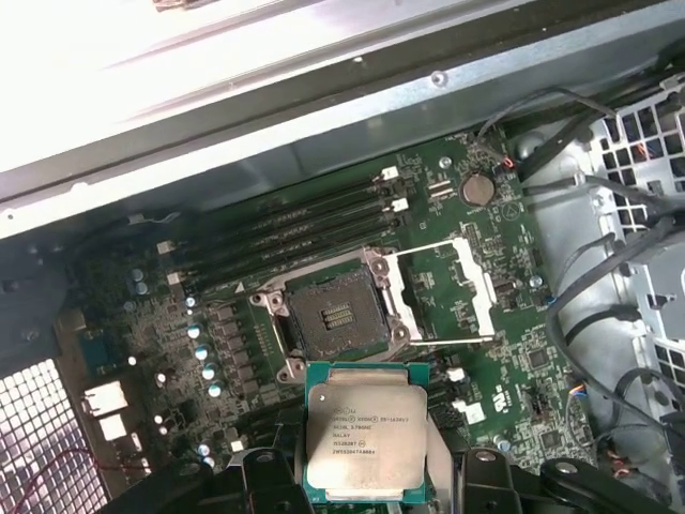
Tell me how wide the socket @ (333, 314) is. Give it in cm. 5.9cm
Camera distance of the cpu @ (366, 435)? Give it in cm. 14.7cm
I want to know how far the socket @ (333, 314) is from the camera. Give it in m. 0.283m
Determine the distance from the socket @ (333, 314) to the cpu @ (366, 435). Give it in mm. 139mm
